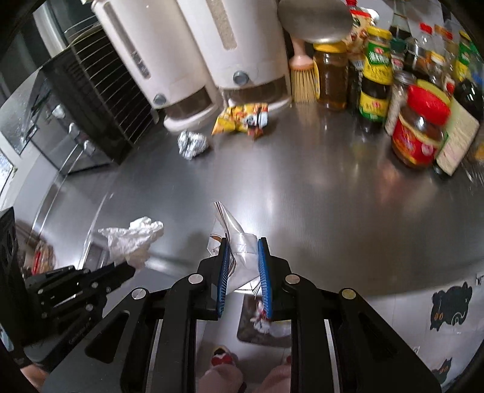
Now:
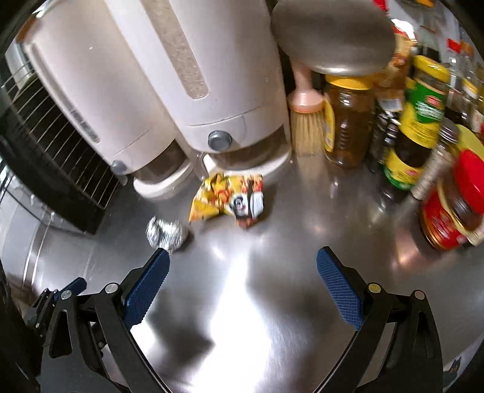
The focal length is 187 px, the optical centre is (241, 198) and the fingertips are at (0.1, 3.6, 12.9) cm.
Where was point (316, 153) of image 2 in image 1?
[310, 101]
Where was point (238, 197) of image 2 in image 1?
[250, 116]
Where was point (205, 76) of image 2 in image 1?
[236, 36]
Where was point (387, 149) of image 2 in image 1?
[359, 93]
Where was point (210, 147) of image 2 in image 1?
[234, 82]
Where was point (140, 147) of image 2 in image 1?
[179, 86]
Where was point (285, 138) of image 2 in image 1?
[286, 88]
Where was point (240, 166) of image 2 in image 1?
[253, 102]
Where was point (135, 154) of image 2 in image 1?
[174, 91]
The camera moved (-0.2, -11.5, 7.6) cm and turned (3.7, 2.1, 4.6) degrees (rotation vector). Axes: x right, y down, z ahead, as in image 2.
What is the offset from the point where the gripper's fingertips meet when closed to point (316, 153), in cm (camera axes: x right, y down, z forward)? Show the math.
Same point in image 1: (310, 101)
Lens distortion: too large to triangulate
Estimated depth ≈ 26.4 cm
Right of the camera ≈ 11.5 cm
Down from the camera ≈ -6.9 cm
Offset = (right, down, depth) − fingertips = (11.5, -6.9, 26.4) − (0.1, 3.6, 12.9) = (11.4, -10.5, 13.5) cm
Between the fingers? no
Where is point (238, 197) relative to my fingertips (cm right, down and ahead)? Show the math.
Same point in image 1: (250, 116)
Lens distortion: too large to triangulate
Estimated depth ≈ 21.6 cm
Right of the camera = (x − centre x) × depth / focal length = (238 − 241) × 21.6 / 187 = -0.3 cm
Down from the camera = (y − centre y) × depth / focal length = (197 − 198) × 21.6 / 187 = -0.1 cm
Offset = (right, down, depth) − fingertips = (-0.3, -0.1, 21.6) − (0.1, 3.6, 12.9) = (-0.4, -3.7, 8.7) cm
Between the fingers? no
